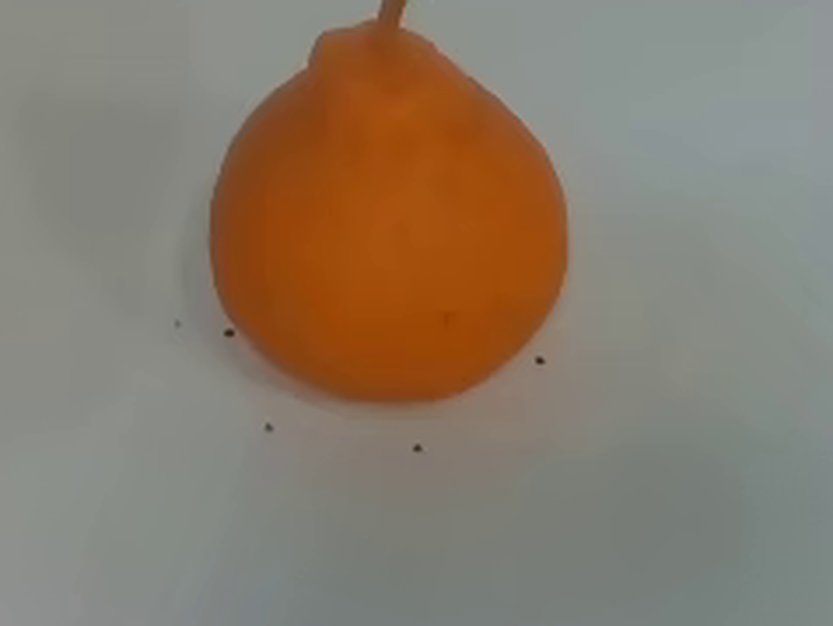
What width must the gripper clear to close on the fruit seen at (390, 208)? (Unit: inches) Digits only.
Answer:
3.1
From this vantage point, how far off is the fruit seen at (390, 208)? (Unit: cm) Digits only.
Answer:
45.5
